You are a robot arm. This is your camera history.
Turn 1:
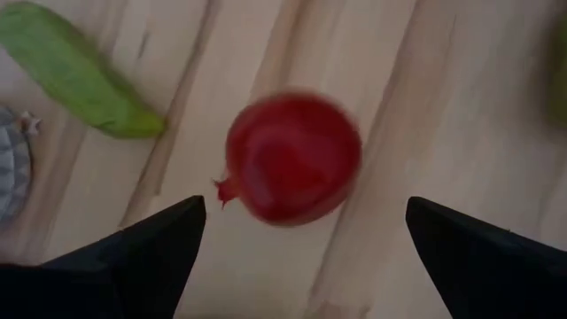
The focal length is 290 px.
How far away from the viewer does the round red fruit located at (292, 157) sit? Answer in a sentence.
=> The photo places the round red fruit located at (292, 157) at a depth of 0.136 metres.
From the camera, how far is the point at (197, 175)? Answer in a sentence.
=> Looking through the camera, the point at (197, 175) is about 0.214 metres away.
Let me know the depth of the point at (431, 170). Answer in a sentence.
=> The point at (431, 170) lies at roughly 0.209 metres from the camera.
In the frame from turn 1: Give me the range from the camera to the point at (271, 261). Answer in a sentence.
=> The depth of the point at (271, 261) is 0.214 metres.
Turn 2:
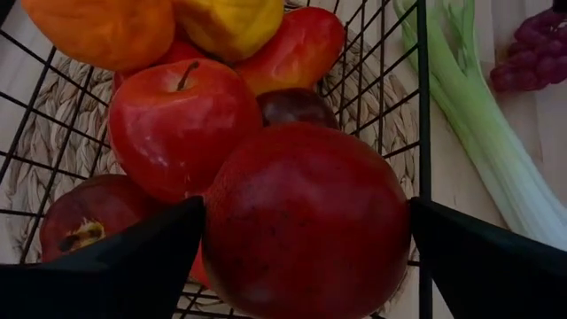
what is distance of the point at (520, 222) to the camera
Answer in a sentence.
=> Relative to the camera, the point at (520, 222) sits at a depth of 0.245 metres.
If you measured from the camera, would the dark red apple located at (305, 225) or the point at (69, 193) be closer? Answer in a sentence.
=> Looking at the dark red apple located at (305, 225) and the point at (69, 193), the camera sits closer to the dark red apple located at (305, 225).
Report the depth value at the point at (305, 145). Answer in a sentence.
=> The depth of the point at (305, 145) is 0.097 metres.
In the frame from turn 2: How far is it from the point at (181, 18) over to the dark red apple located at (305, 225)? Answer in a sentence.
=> The distance from the point at (181, 18) to the dark red apple located at (305, 225) is 0.168 metres.
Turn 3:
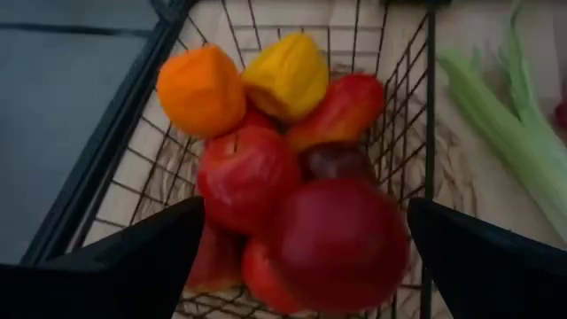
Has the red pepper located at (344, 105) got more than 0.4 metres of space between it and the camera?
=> no
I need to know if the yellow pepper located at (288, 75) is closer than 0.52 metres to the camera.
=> yes
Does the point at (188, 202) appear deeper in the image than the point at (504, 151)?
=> no
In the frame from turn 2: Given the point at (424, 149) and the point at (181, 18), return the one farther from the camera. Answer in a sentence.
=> Comparing how far the point at (424, 149) and the point at (181, 18) are from the camera, the farther is the point at (181, 18).
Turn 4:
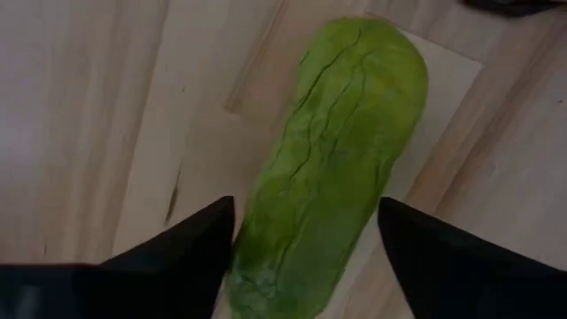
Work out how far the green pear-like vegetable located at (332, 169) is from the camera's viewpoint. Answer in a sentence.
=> Along the camera's viewing axis, the green pear-like vegetable located at (332, 169) is 0.087 metres out.
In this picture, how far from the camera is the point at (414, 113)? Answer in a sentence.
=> The depth at the point at (414, 113) is 0.087 metres.
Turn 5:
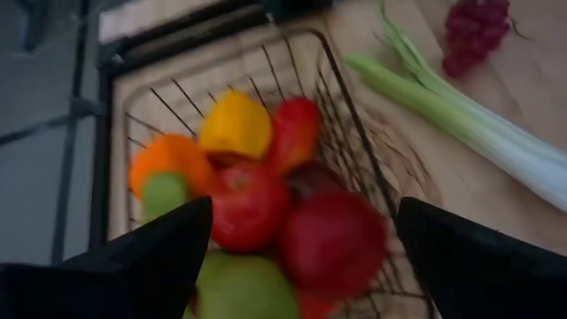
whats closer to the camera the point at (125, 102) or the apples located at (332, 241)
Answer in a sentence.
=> Of the point at (125, 102) and the apples located at (332, 241), nearest the camera position is the apples located at (332, 241).
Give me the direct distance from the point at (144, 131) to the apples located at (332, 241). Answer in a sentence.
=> The distance from the point at (144, 131) to the apples located at (332, 241) is 0.385 metres.
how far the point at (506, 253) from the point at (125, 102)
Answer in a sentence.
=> The vector from the point at (506, 253) to the point at (125, 102) has a length of 0.550 metres.
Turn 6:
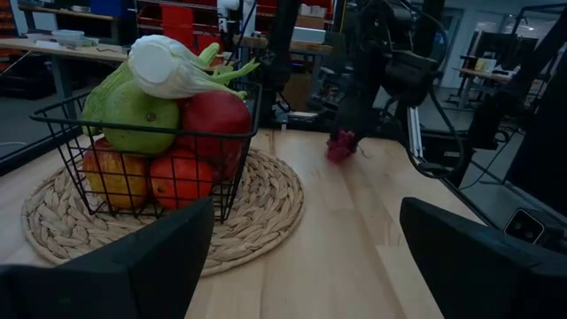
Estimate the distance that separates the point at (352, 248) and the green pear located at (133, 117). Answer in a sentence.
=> The 3D distance between the point at (352, 248) and the green pear located at (133, 117) comes to 0.287 metres.
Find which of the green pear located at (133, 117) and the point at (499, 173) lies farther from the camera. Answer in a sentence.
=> For the green pear located at (133, 117) versus the point at (499, 173), the deeper object is the point at (499, 173).
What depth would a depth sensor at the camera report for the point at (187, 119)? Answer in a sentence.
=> Along the camera's viewing axis, the point at (187, 119) is 0.314 metres out.
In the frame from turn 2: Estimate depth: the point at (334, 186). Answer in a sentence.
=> Relative to the camera, the point at (334, 186) sits at a depth of 0.090 metres.
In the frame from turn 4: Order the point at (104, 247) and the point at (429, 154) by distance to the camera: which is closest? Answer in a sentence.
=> Of the point at (104, 247) and the point at (429, 154), the shallower in depth is the point at (429, 154).
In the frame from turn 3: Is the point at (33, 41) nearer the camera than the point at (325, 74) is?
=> no
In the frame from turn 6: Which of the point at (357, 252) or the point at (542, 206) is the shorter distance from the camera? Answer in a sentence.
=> The point at (357, 252) and the point at (542, 206) differ in depth, and the closer of them is the point at (357, 252).
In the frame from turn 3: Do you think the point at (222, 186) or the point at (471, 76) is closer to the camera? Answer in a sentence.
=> Comparing the point at (222, 186) with the point at (471, 76), the nearer to the camera is the point at (222, 186).
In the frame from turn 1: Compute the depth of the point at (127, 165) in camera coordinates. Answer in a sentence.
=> Looking through the camera, the point at (127, 165) is about 0.216 metres away.
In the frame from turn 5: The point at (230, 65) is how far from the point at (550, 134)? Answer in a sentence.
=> The segment joining the point at (550, 134) and the point at (230, 65) has a length of 0.442 metres.
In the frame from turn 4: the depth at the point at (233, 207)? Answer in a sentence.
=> The distance between the lens and the point at (233, 207) is 0.102 metres.
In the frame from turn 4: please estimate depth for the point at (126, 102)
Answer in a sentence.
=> The photo places the point at (126, 102) at a depth of 0.110 metres.
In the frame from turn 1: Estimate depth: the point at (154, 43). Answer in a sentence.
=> The distance from the camera to the point at (154, 43) comes out to 0.213 metres.
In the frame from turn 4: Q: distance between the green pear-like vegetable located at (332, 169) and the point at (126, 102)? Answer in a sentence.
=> Measured in 3D, the distance from the green pear-like vegetable located at (332, 169) to the point at (126, 102) is 0.083 metres.
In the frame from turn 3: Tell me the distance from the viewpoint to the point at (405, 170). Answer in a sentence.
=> From the look of it, the point at (405, 170) is 0.299 metres from the camera.
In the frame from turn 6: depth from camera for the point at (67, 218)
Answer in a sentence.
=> The distance from the camera to the point at (67, 218) comes out to 0.329 metres.
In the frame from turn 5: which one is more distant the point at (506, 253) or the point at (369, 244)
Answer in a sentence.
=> Between the point at (506, 253) and the point at (369, 244), the object deeper in the scene is the point at (369, 244).
